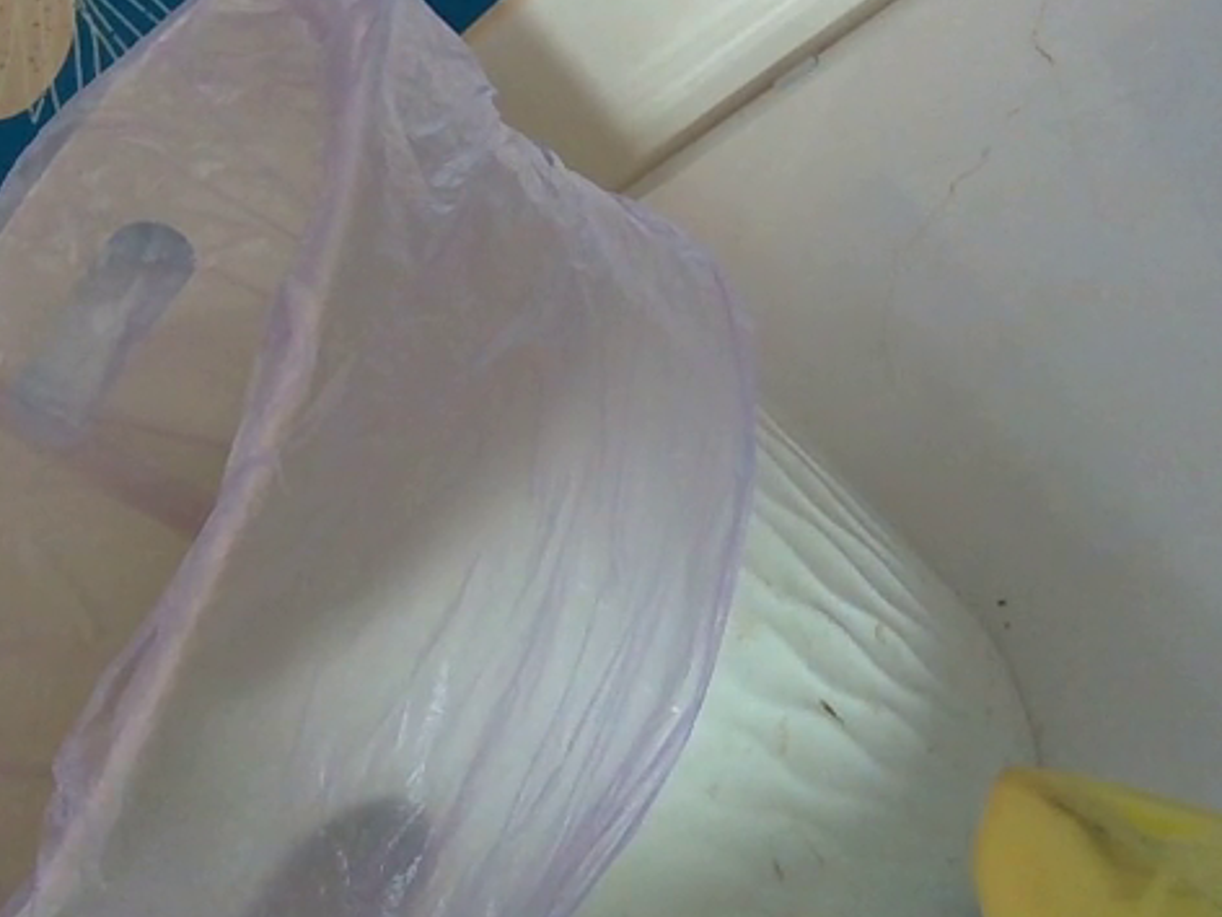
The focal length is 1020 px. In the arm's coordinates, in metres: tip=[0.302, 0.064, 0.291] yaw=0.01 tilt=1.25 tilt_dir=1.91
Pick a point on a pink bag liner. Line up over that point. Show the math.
Pink bag liner: at (495, 475)
Spot straight below the gripper: below the image
Error right in the image ≈ -0.008 m
Error up in the image ≈ 0.049 m
Image right, in the arm's axes = (cos(yaw), sin(yaw)) = (cos(0.01), sin(0.01)) = (1.000, 0.010)
Image up, in the arm's axes = (-sin(yaw), cos(yaw)) = (-0.010, 1.000)
Move = error right * image right + error up * image up = -0.008 * (1.000, 0.010) + 0.049 * (-0.010, 1.000) = (-0.008, 0.049) m
Target = tip + move = (0.302, 0.064) + (-0.008, 0.049) = (0.294, 0.113) m
Distance to move = sqrt((-0.008)^2 + 0.049^2) = 0.050 m
Lined up already (within 0.02 m)? 0.050 >= 0.02, so no
